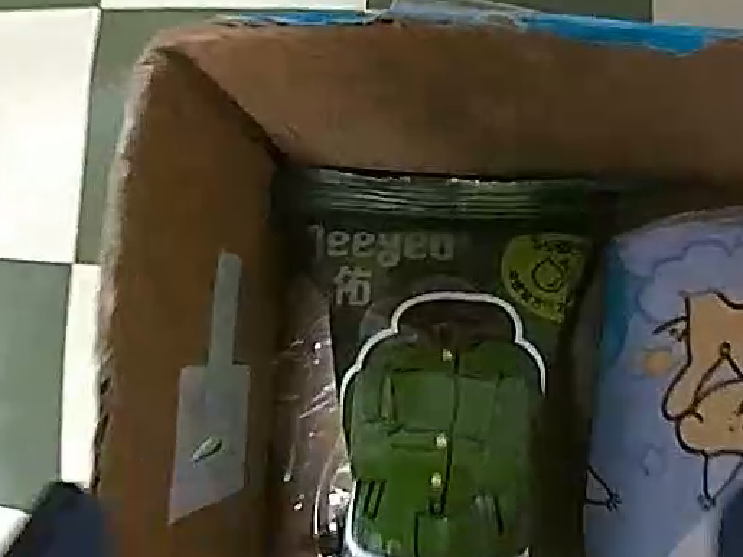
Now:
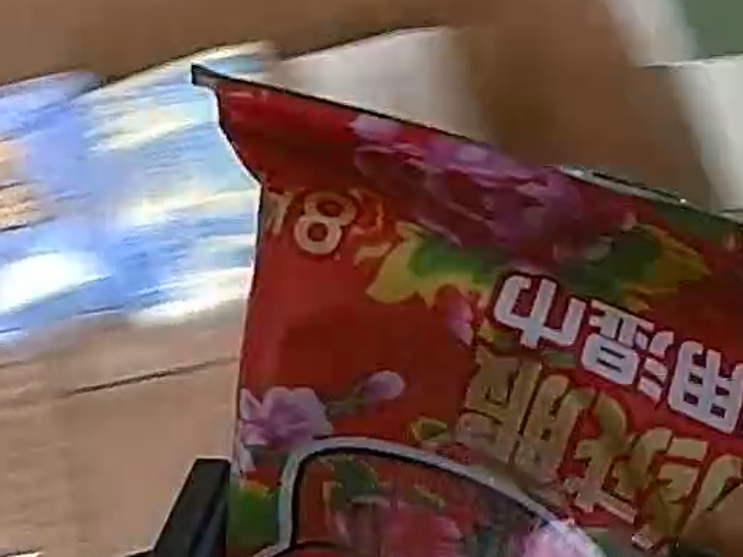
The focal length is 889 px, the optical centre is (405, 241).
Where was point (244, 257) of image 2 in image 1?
out of view
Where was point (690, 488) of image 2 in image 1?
moved
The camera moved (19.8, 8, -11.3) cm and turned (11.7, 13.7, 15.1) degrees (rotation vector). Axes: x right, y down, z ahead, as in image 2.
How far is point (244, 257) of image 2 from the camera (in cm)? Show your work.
In image 1: out of view, so can't triangulate
Estimated depth: about 30.6 cm
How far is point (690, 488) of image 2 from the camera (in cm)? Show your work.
In image 1: it moved, so can't triangulate
Estimated depth: about 8.9 cm
